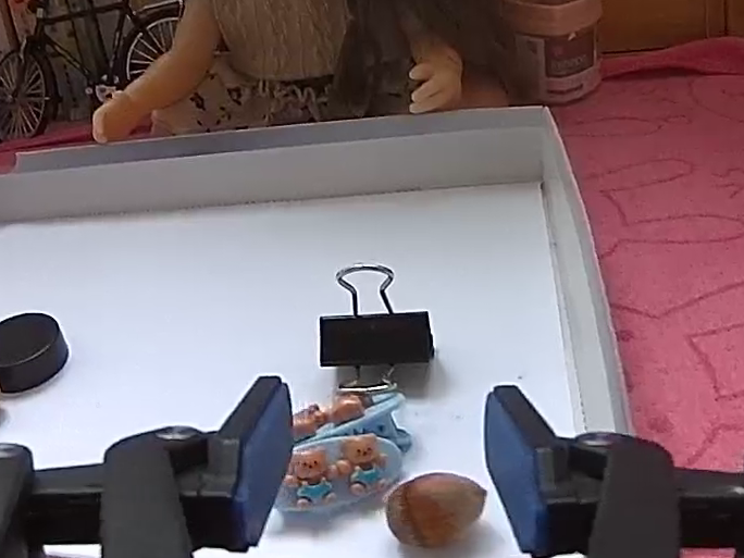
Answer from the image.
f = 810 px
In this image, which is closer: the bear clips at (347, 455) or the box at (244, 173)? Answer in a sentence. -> Comparing the bear clips at (347, 455) with the box at (244, 173), the nearer to the camera is the bear clips.
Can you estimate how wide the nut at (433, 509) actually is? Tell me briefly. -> For the nut at (433, 509), the width is 1 in.
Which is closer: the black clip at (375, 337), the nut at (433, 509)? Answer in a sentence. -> Between the nut at (433, 509) and the black clip at (375, 337), the nearer to the camera turns out to be the nut.
